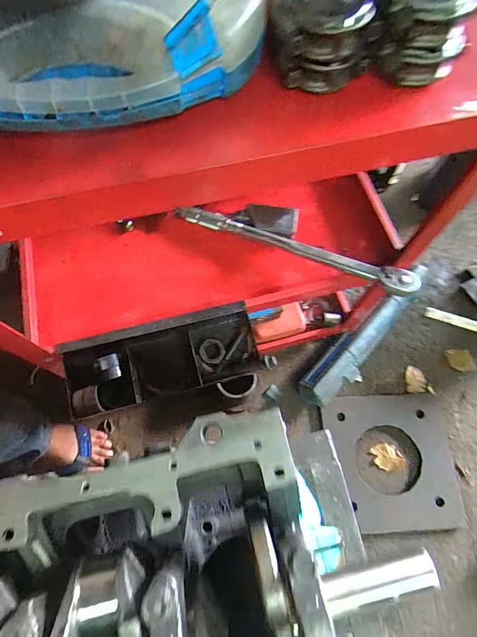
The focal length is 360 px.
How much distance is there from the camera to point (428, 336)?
1030mm

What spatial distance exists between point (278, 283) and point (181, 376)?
0.781 feet

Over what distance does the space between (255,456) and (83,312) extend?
472 millimetres

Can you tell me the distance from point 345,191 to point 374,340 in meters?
0.38

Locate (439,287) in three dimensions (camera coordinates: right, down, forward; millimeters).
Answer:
(586, -91, 1052)

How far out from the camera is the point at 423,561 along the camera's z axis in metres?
0.31

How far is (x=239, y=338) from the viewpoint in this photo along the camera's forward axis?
616 millimetres

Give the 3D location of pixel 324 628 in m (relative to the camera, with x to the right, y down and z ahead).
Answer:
(0.058, 0.210, 0.245)

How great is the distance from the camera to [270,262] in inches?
25.43

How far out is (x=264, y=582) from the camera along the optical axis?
24.9cm

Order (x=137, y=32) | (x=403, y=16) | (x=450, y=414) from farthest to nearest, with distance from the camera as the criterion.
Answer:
(x=450, y=414), (x=403, y=16), (x=137, y=32)

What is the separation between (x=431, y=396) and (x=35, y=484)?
0.92 meters

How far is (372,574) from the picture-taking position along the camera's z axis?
30.5 centimetres

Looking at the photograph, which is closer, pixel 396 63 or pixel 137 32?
pixel 137 32

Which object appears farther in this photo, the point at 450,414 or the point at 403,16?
the point at 450,414

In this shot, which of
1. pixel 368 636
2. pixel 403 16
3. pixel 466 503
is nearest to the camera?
pixel 403 16

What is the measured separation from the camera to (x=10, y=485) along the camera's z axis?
276 millimetres

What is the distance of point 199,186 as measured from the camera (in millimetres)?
315

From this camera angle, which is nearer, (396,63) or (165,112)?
(165,112)

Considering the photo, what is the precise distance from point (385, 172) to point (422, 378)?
23.86 inches

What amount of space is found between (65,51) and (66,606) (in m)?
0.43

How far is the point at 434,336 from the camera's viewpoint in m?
1.02

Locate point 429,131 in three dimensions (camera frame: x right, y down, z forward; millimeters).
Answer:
(177, -173, 335)
